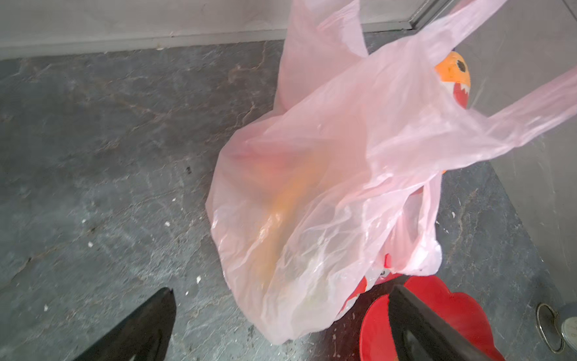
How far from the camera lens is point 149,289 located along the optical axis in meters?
0.233

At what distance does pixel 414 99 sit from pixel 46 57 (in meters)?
0.391

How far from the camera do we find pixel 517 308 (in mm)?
415

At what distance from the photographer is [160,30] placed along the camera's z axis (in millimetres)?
305

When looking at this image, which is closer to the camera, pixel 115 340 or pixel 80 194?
pixel 115 340

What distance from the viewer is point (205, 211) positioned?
271 mm

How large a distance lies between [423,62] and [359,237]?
0.095m

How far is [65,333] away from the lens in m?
0.203

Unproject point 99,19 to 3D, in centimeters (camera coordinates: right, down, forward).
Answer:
(-24.1, -19.1, 26.8)

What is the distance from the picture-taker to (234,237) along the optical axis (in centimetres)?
21.1

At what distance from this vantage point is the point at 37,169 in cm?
22.4

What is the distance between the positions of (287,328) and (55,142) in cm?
30.3

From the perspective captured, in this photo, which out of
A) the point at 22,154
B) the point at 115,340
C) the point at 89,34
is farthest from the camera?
the point at 89,34

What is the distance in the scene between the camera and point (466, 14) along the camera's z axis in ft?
0.338

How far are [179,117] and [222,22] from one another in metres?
0.167

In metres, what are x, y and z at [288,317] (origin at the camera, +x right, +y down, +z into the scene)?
(0.000, 0.103, 0.180)

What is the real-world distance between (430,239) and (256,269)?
0.135 m

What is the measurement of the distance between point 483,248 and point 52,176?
2.166 ft

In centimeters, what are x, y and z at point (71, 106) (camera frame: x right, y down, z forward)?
(-25.4, -8.1, 24.8)

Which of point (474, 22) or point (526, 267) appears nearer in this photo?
point (474, 22)

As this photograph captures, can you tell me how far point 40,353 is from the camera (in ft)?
0.638

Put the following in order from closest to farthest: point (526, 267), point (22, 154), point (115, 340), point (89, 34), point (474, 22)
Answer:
1. point (115, 340)
2. point (474, 22)
3. point (22, 154)
4. point (89, 34)
5. point (526, 267)

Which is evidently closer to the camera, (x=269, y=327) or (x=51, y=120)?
(x=269, y=327)
